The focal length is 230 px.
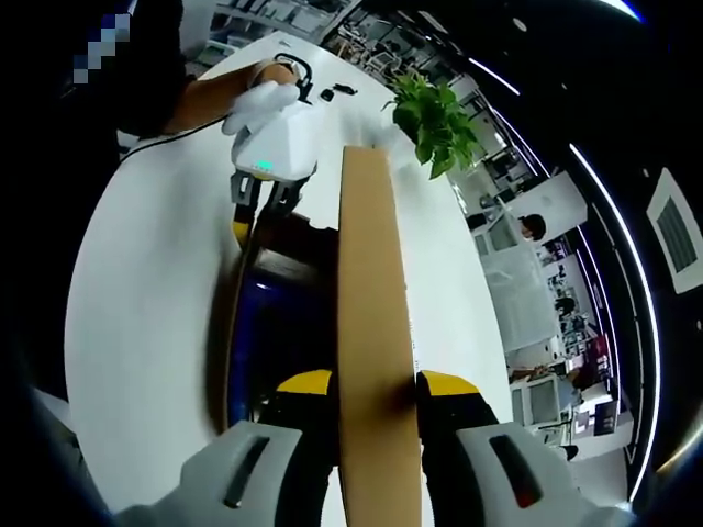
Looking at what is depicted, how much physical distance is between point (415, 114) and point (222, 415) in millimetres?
745

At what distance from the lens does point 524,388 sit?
1445 mm

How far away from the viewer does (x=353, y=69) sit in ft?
3.733

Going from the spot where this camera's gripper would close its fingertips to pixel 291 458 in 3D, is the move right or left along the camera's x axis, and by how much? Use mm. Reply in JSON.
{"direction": "left", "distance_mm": 33}

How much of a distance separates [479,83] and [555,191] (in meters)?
3.228

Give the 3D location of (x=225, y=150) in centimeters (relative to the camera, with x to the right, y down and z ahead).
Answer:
(-26.9, -22.1, 33.6)

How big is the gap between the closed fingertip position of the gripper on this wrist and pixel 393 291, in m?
0.042

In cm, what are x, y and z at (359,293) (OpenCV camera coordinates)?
(-0.5, 1.4, 12.7)

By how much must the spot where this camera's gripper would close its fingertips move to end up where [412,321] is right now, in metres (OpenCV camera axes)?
(0.084, 0.060, 0.360)

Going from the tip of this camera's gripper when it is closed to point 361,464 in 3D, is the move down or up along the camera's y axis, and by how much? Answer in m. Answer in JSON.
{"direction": "down", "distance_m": 0.036}

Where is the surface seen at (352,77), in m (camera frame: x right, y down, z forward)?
(-0.095, -1.113, 1.012)

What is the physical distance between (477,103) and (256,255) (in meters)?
6.604

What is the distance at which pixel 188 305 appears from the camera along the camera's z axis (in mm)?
223

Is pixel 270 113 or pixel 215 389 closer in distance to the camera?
pixel 270 113

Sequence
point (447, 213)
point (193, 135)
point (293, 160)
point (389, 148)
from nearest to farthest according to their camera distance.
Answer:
point (293, 160) → point (193, 135) → point (389, 148) → point (447, 213)

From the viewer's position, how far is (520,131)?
3.953 metres

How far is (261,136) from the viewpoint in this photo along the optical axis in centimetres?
13.4

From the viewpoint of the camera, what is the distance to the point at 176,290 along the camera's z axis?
21.7 centimetres

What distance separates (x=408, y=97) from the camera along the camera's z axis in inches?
21.00

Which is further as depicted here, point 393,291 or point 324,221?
point 324,221

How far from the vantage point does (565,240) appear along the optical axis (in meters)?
3.877

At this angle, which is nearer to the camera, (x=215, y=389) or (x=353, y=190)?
(x=353, y=190)

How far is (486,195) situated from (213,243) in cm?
563.5

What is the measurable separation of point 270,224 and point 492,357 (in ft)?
2.644

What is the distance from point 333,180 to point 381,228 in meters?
0.403

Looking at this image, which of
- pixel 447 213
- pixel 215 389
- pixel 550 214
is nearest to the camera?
pixel 215 389

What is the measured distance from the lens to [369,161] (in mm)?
185
